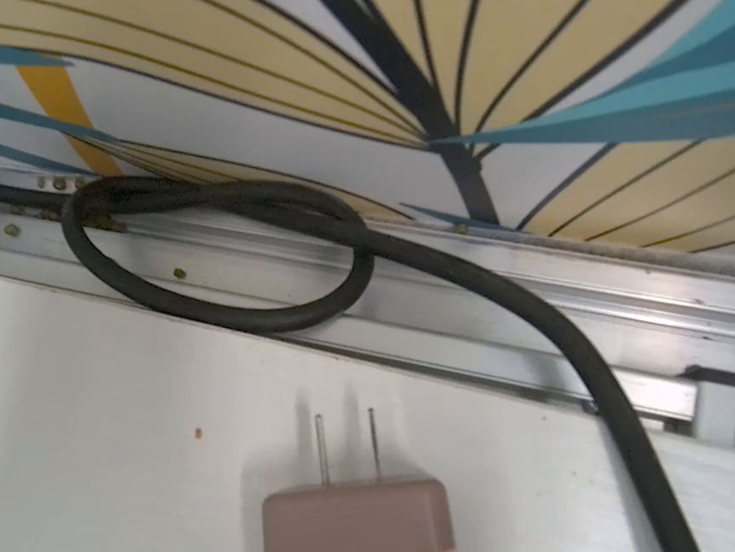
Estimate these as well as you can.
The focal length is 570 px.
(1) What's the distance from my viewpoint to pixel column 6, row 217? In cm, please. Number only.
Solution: 22.3
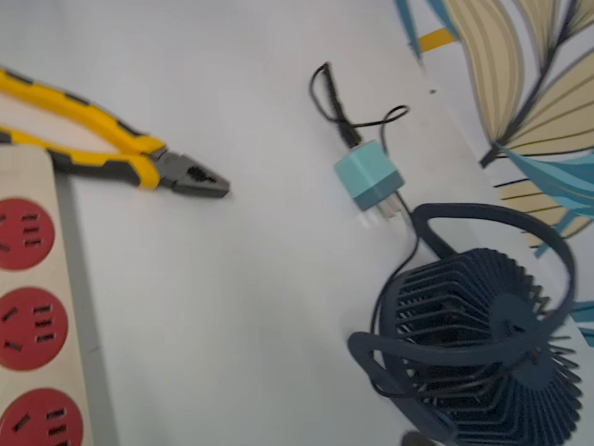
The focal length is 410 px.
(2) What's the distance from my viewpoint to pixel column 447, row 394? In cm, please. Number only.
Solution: 30.6
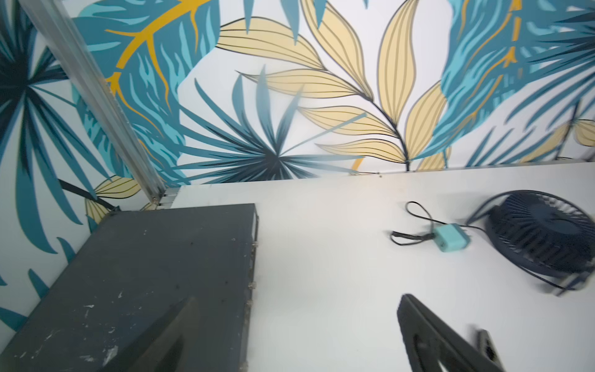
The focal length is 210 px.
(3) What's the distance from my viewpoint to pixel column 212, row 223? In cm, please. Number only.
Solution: 37.8
